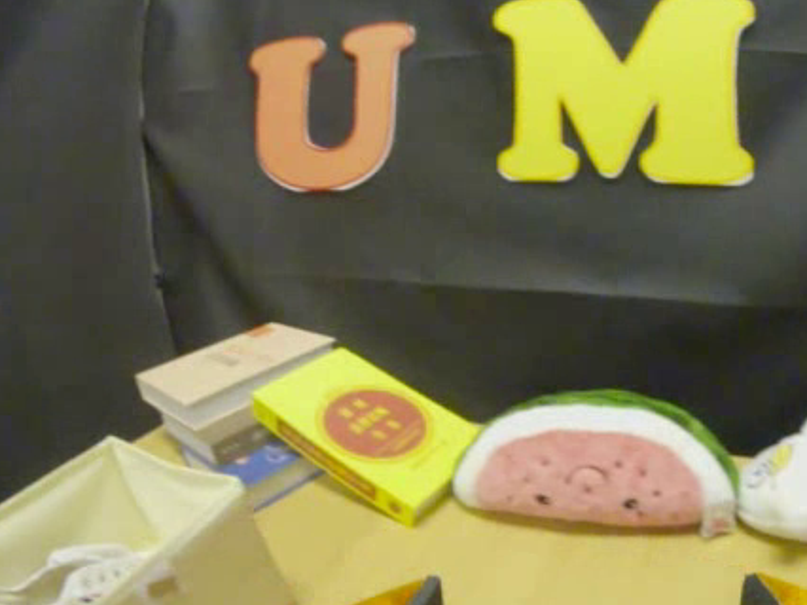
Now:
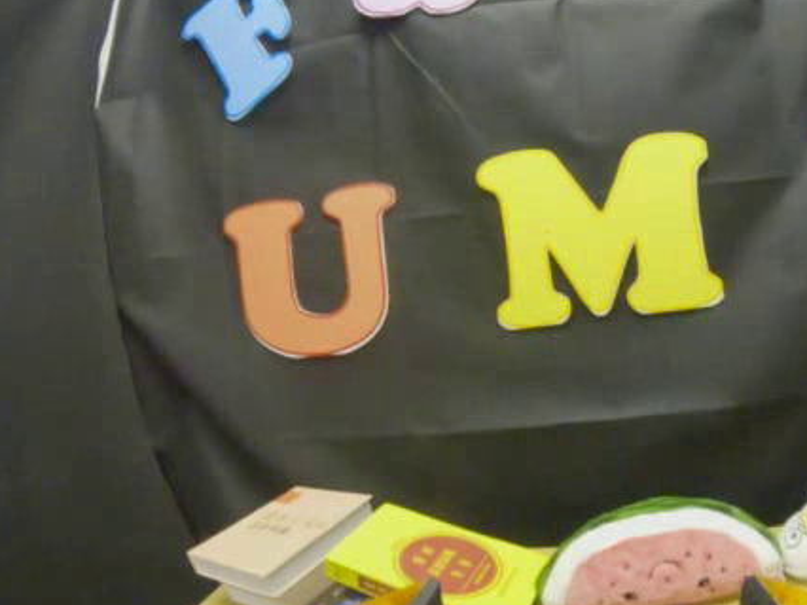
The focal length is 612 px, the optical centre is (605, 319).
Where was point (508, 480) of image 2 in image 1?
[479, 347]
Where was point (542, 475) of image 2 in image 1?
[515, 347]
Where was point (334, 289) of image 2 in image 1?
[341, 124]
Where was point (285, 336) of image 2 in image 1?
[289, 168]
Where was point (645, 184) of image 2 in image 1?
[676, 41]
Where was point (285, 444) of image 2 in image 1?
[273, 279]
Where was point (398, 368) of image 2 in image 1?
[393, 211]
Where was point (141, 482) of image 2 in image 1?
[138, 309]
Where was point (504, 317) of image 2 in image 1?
[505, 167]
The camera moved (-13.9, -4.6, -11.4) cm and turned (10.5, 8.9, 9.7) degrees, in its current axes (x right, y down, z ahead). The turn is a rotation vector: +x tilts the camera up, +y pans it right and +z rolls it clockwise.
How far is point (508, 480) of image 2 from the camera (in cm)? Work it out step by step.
In image 1: (479, 347)
Lens distortion: too large to triangulate
Depth ≈ 95.0 cm
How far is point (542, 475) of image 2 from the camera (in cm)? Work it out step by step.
In image 1: (515, 347)
Lens distortion: too large to triangulate
Depth ≈ 94.5 cm
